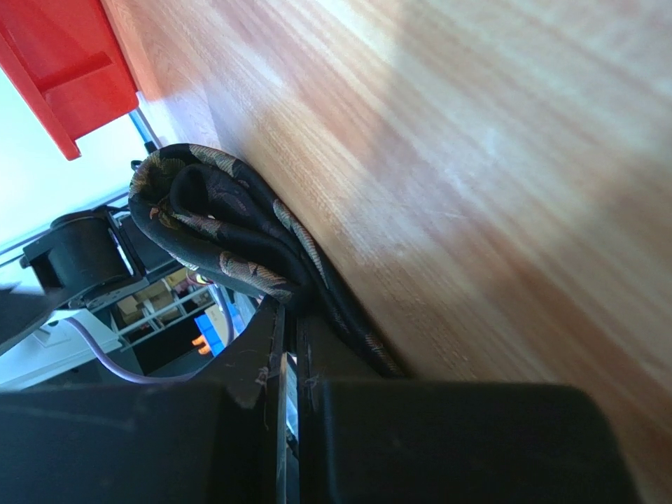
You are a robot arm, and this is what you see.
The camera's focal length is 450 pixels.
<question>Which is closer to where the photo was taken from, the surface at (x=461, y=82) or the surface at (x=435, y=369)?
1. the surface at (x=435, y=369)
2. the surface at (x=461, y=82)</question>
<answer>2</answer>
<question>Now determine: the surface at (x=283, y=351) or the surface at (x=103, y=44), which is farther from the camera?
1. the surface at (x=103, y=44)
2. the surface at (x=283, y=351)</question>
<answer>1</answer>
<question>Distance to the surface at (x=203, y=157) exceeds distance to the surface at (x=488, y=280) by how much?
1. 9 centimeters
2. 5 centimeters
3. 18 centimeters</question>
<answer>1</answer>
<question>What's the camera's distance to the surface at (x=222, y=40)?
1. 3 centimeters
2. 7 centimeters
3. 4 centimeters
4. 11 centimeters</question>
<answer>4</answer>
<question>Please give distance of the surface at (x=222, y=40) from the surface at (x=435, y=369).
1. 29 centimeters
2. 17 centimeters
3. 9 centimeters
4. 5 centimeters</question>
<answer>3</answer>
